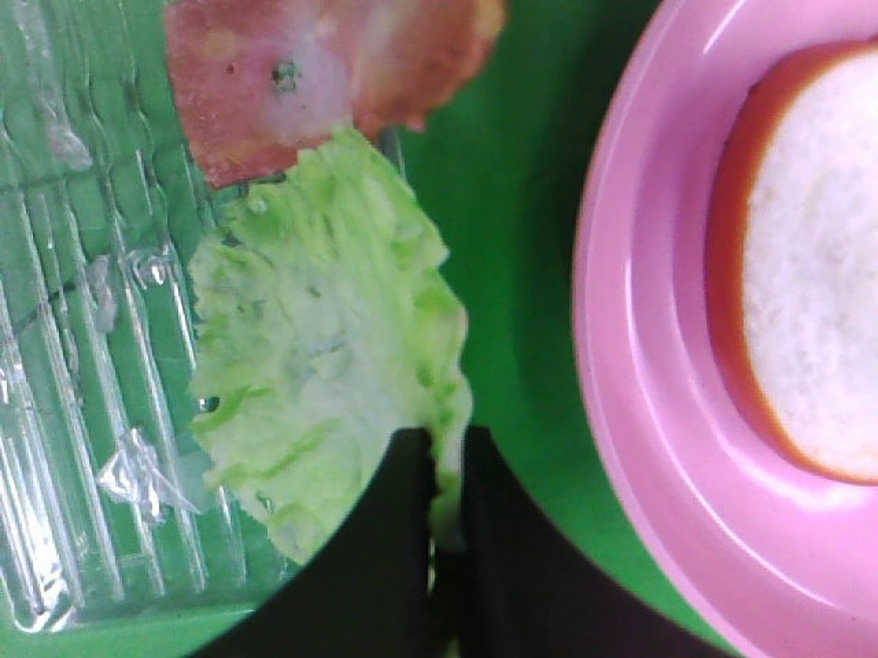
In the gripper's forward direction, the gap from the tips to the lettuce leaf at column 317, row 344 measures 2.9 cm.
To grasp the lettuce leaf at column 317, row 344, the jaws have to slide left.
